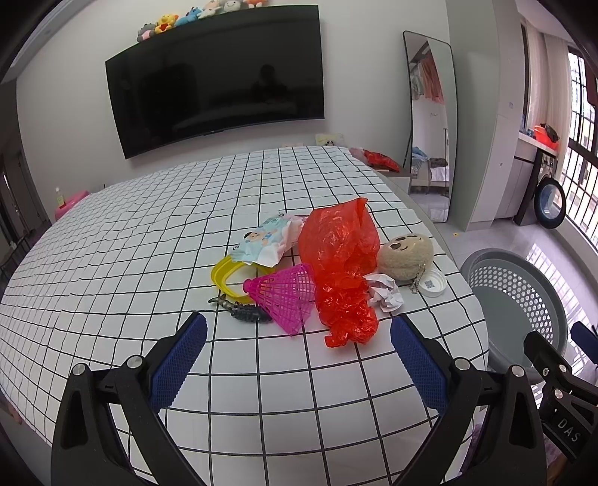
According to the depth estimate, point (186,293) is 26.4cm from the camera.
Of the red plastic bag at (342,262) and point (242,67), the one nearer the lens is the red plastic bag at (342,262).
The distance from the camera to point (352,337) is 17.0cm.
